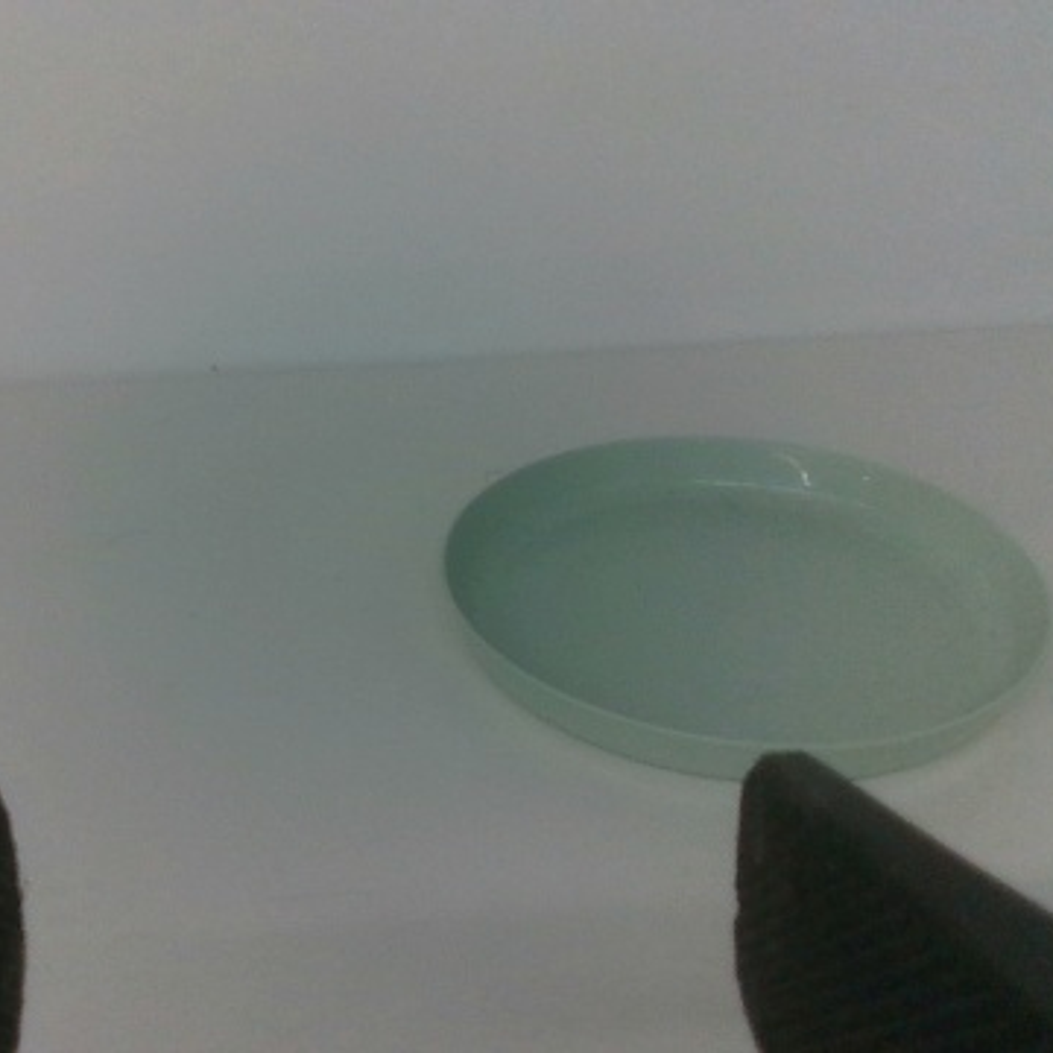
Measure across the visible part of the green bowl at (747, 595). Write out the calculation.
True span ≈ 17.9 cm
Opposite edges: (457, 608), (1048, 608)
Apparent span = 1048 − 457 = 591 px
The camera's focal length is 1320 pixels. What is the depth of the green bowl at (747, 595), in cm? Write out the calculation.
Distance from the camera = focal length × true span ÷ apparent span = 1320 × 17.9 ÷ 591 = 40.0 cm
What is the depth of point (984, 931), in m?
0.084
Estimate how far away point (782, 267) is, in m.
0.616
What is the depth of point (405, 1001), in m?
0.301
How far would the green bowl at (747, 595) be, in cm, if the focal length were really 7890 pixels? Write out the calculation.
Distance from the camera = focal length × true span ÷ apparent span = 7890 × 17.9 ÷ 591 = 239.0 cm
